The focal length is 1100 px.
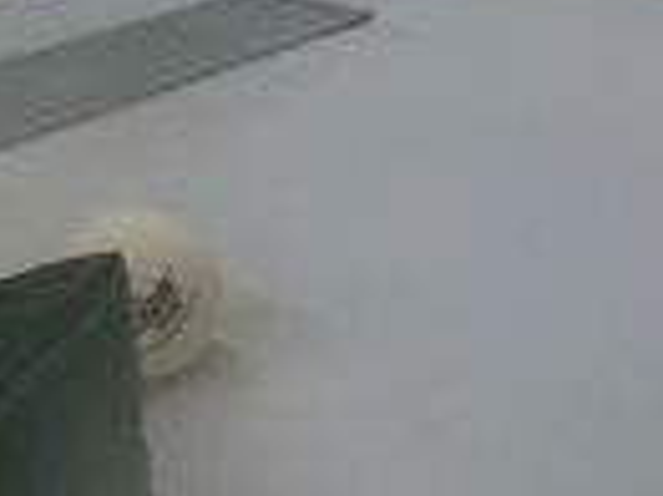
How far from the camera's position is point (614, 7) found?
0.483 m

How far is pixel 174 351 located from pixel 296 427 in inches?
1.31

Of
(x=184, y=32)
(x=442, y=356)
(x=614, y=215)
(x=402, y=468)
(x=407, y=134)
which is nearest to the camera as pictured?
(x=402, y=468)

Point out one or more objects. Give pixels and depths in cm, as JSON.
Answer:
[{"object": "bin", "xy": [7, 12], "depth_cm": 40.5}, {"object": "ball", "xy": [159, 291], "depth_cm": 25.5}]

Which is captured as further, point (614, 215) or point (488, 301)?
point (614, 215)

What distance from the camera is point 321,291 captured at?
11.87 inches

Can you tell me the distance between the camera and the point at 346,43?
48.5 centimetres

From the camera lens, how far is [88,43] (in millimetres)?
428

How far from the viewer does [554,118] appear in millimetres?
382

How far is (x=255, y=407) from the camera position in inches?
10.25

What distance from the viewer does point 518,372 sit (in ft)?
0.830

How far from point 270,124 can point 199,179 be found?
0.150 ft

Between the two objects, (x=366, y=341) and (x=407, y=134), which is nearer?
(x=366, y=341)

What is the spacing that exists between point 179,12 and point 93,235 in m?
0.203

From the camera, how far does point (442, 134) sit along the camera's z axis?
0.384 m

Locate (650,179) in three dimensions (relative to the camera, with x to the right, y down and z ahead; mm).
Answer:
(98, -21, 328)

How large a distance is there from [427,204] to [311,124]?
0.086 meters

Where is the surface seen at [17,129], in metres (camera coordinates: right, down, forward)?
(-0.108, -0.043, 0.424)
